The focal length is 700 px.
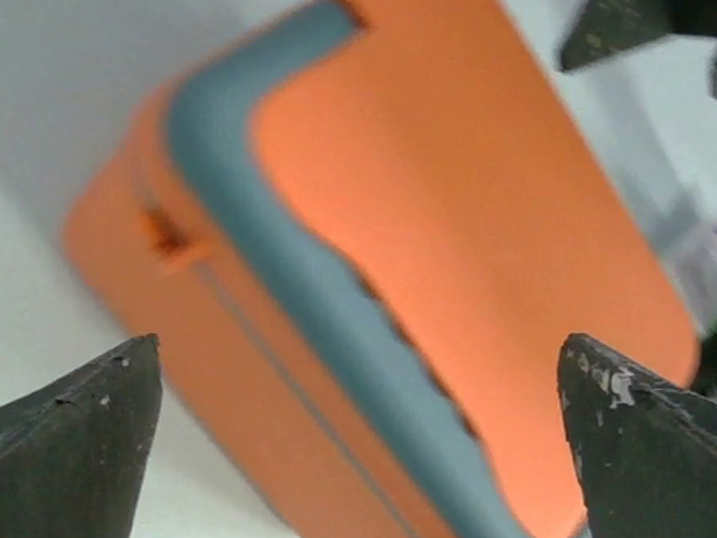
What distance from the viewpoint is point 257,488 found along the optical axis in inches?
13.13

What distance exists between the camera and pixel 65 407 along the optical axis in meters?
0.102

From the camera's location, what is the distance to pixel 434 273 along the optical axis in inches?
8.66

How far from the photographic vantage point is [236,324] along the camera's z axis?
0.223 m

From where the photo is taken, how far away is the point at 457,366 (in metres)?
0.219

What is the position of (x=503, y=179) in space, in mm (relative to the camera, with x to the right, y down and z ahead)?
(51, -31, 245)

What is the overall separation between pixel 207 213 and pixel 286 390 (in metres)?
0.071

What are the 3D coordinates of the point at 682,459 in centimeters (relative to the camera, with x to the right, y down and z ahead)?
(4.2, 2.5, 9.1)

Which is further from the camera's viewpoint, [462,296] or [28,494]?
[462,296]

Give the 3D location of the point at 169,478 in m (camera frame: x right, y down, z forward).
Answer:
(-0.085, 0.095, 0.317)

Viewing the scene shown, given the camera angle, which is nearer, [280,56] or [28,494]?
[28,494]

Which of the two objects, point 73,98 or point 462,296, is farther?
point 73,98

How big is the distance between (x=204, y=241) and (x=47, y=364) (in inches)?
5.52

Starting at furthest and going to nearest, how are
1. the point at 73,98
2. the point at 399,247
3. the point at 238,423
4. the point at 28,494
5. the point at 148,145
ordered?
the point at 73,98 → the point at 238,423 → the point at 399,247 → the point at 148,145 → the point at 28,494

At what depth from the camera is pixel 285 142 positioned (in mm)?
197

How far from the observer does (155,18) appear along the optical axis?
0.351 m

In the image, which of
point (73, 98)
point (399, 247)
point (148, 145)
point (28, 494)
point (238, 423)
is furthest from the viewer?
point (73, 98)

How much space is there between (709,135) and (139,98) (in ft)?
1.734

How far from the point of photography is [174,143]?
0.611 ft

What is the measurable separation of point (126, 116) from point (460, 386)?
0.703ft

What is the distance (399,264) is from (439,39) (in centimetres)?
8.3

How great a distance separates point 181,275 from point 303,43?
0.084 meters

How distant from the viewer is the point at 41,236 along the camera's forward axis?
0.304m
